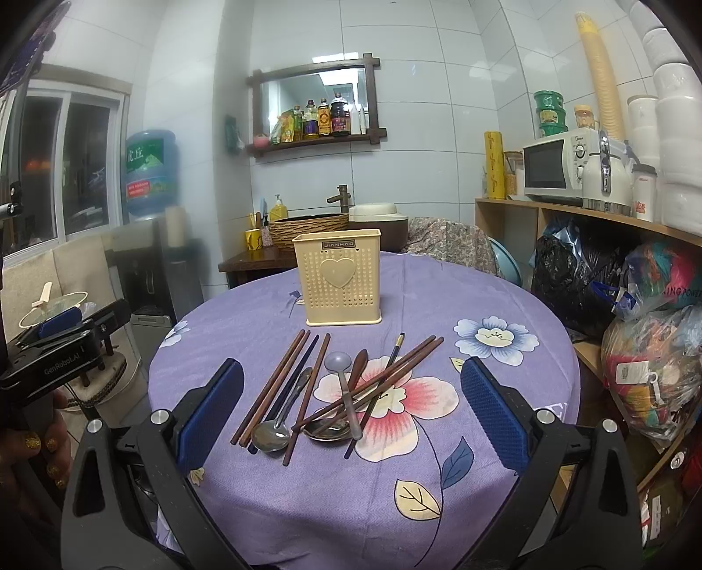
Where along the depth axis is the surface at column 212, row 248, counting from the camera in millimetres?
1130 mm
Checking: how far is the surface at column 231, row 373 from the surface at column 355, row 479 in millimetres?
166 mm
Say which is nearer to the lens: the surface at column 410, row 238 or the surface at column 231, row 373.
The surface at column 231, row 373
